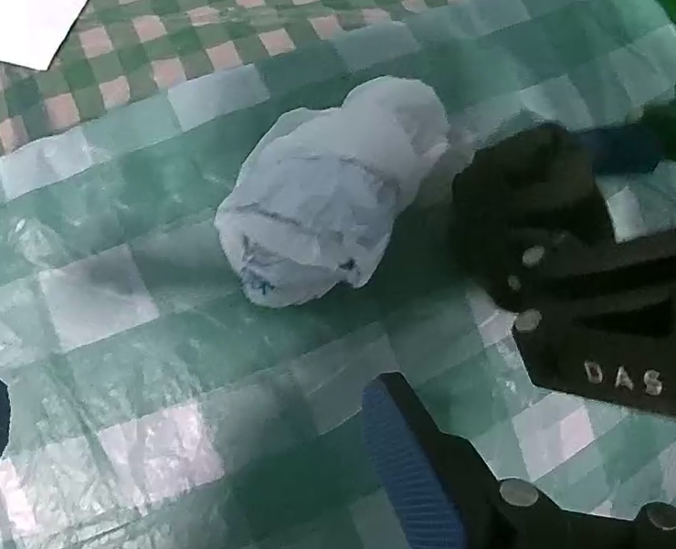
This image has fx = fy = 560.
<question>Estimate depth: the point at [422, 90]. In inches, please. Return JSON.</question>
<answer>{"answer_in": 7.3}</answer>
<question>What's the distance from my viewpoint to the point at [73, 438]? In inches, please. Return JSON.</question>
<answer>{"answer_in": 6.6}</answer>
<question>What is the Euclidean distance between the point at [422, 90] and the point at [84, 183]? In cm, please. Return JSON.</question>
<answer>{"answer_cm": 12.3}</answer>
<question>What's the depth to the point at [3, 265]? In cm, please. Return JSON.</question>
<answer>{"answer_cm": 16.9}</answer>
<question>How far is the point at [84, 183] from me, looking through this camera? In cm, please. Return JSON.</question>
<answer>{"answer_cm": 17.9}</answer>
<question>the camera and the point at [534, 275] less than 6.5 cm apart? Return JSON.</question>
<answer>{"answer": false}</answer>
